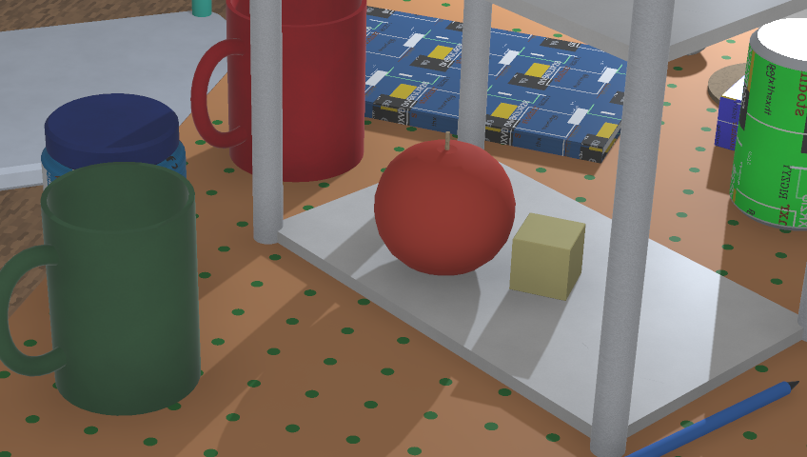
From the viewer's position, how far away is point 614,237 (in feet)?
2.63

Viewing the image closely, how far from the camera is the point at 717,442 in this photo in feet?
2.86

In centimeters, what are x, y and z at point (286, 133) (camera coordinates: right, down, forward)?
(-7.1, -5.8, 108.1)

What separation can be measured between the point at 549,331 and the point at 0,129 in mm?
1374

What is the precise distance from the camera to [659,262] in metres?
1.01

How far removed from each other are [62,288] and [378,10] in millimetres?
521

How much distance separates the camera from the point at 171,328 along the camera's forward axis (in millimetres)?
865

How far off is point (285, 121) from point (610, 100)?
23.9 centimetres

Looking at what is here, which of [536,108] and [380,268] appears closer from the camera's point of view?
[380,268]

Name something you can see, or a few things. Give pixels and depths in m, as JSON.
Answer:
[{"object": "book", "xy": [522, 88], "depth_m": 1.202}, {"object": "mug", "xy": [115, 288], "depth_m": 0.841}]

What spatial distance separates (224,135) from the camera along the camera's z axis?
1.08 metres

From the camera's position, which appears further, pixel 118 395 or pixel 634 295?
pixel 118 395

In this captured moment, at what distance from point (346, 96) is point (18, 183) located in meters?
1.10

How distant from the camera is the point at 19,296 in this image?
2.71 metres

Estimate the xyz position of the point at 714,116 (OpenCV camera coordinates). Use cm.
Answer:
(21.0, -7.6, 119.7)

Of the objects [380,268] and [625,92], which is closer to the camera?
[625,92]

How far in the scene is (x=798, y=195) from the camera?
1045 millimetres

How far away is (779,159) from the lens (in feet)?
3.41
